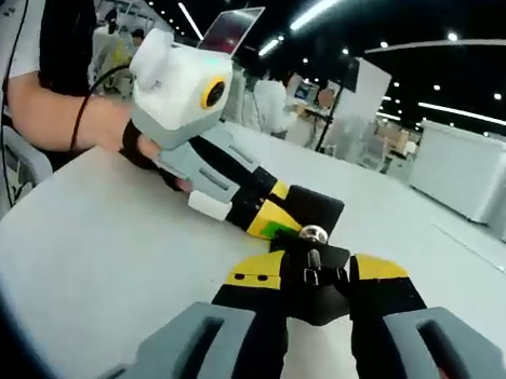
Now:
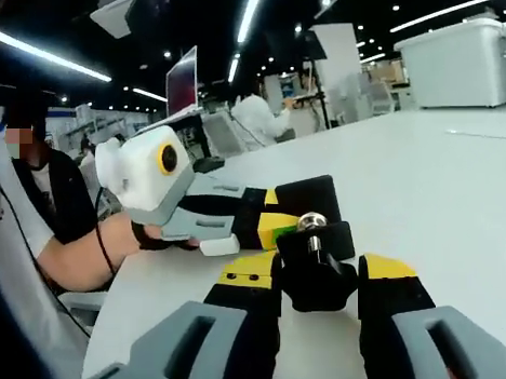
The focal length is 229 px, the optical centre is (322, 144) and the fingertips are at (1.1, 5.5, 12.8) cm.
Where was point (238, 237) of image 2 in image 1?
[233, 207]
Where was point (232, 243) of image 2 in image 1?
[225, 211]
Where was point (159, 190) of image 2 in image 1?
[187, 116]
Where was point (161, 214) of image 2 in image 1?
[172, 139]
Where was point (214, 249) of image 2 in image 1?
[202, 205]
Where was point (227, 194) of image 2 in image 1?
[239, 161]
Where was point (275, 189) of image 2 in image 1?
[290, 186]
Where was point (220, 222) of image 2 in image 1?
[223, 184]
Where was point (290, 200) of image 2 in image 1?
[300, 204]
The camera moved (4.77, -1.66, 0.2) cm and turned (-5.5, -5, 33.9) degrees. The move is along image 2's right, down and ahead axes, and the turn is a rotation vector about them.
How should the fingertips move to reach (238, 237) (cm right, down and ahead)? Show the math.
Same point in image 1: (233, 207)
Lens distortion: too large to triangulate
Depth by eye ≈ 16.0 cm
Right of the camera ≈ -6.6 cm
Down from the camera ≈ 7.2 cm
From the fingertips = (right, down, depth) − fingertips = (-6.6, 7.2, 16.0) − (1.1, 5.5, 12.8) = (-7.7, 1.7, 3.2) cm
Between the fingers? no
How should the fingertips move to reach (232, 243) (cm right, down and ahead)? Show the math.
Same point in image 1: (225, 211)
Lens distortion: too large to triangulate
Depth by eye ≈ 15.4 cm
Right of the camera ≈ -6.9 cm
Down from the camera ≈ 7.6 cm
From the fingertips = (right, down, depth) − fingertips = (-6.9, 7.6, 15.4) − (1.1, 5.5, 12.8) = (-8.0, 2.1, 2.6) cm
Between the fingers? no
